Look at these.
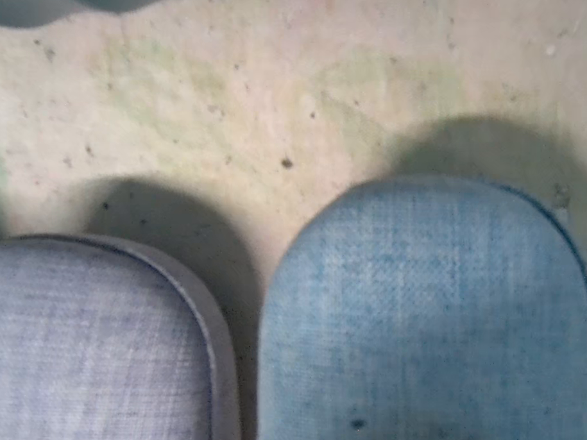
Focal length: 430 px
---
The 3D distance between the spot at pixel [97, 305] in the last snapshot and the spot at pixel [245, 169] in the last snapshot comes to 0.039 m.
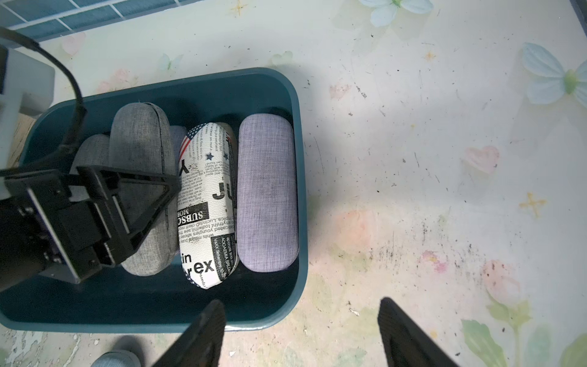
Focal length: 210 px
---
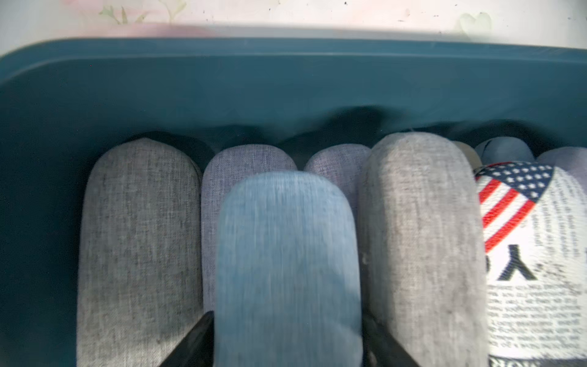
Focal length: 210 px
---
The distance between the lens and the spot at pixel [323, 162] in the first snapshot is 0.100 m.
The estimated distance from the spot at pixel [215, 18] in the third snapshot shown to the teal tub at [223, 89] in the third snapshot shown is 0.109 m.
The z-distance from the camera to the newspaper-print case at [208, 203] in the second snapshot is 0.208 m.
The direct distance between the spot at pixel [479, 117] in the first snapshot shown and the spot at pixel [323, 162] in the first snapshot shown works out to 0.035 m.
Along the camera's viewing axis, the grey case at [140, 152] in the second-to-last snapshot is 0.208 m out.
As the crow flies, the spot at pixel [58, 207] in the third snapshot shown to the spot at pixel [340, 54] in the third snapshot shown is 0.146 m.
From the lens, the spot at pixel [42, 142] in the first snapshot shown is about 0.134 m away.
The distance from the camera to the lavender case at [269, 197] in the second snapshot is 0.204 m.
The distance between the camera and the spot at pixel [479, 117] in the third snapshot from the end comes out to 0.084 m.
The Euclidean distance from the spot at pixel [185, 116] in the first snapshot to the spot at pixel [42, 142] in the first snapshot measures 0.041 m.
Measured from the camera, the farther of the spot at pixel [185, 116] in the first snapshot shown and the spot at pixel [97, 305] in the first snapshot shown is the spot at pixel [185, 116] in the first snapshot shown.
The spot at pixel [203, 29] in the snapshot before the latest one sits 0.366 m from the camera.
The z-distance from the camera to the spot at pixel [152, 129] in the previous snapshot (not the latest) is 0.217 m.
